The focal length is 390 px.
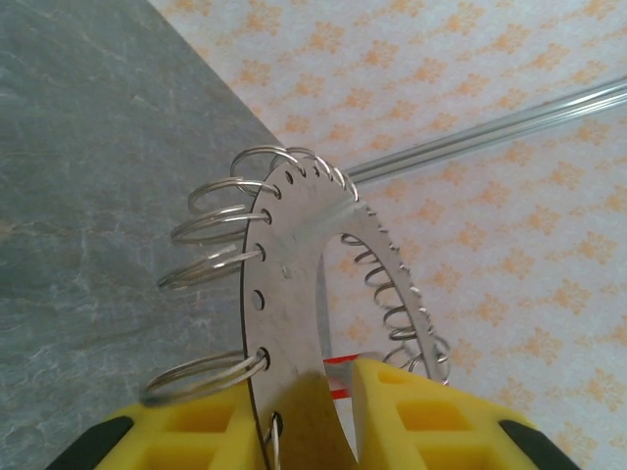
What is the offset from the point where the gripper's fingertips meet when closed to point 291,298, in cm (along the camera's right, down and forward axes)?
(-0.5, -1.9, 0.2)

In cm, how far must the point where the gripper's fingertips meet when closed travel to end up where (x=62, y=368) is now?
25.3

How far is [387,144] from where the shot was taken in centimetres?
80.7

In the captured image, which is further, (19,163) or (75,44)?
(75,44)

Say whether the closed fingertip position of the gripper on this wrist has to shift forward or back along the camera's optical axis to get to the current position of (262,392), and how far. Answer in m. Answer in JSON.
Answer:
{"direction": "back", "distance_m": 0.019}

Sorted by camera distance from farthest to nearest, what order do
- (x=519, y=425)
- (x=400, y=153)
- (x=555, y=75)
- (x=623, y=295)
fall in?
(x=400, y=153) → (x=555, y=75) → (x=623, y=295) → (x=519, y=425)

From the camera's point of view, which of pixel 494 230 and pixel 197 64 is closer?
pixel 197 64

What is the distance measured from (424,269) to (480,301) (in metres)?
0.115

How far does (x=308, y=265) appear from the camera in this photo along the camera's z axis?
108 mm

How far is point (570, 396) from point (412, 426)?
2.223ft

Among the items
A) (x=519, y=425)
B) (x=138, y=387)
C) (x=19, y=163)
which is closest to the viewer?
(x=519, y=425)

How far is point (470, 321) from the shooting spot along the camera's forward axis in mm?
685

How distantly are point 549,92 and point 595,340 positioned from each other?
439mm

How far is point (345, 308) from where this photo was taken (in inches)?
31.35

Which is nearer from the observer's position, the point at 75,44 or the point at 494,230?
the point at 75,44

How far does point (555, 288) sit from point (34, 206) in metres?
0.726

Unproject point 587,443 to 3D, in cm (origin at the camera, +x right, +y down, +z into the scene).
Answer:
(41.0, 30.5, 56.3)

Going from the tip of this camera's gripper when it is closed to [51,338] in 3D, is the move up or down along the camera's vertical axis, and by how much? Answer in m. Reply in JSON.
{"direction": "down", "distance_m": 0.037}

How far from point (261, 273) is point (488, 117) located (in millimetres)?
791

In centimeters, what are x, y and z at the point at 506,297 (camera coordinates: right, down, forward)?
(34.9, 10.8, 67.4)

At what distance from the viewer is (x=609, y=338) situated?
591 millimetres

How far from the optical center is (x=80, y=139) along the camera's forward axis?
1.073ft

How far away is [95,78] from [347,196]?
32.7 cm

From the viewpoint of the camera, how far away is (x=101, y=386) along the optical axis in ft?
0.953

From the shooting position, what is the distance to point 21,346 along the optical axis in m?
0.248

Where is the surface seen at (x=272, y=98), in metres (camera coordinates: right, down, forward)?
(-0.062, -0.236, 0.660)

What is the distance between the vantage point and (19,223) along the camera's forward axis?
10.43 inches
